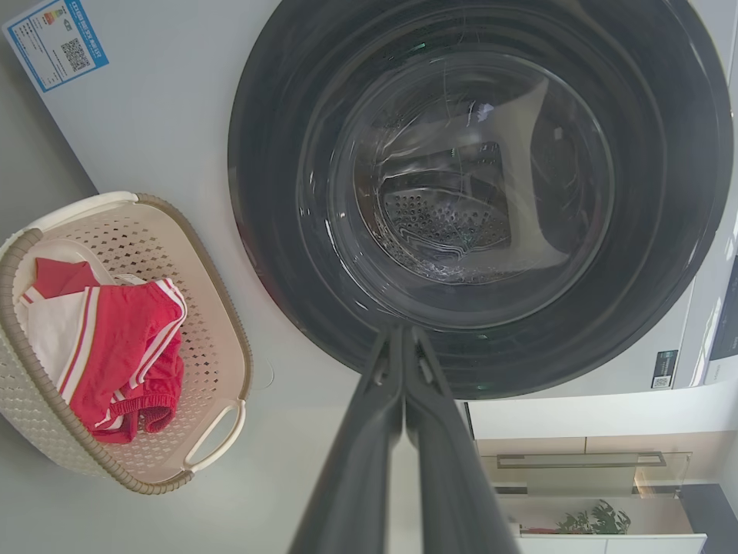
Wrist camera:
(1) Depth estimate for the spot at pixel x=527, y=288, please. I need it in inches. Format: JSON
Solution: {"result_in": 16.4}
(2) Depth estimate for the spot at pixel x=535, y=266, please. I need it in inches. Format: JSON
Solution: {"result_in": 16.2}
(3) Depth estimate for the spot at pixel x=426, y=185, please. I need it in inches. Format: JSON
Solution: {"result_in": 16.0}
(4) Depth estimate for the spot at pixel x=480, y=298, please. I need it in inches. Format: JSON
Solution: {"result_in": 17.8}
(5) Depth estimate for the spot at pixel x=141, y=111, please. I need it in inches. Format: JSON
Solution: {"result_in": 15.0}
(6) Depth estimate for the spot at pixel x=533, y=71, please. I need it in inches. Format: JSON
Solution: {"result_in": 12.5}
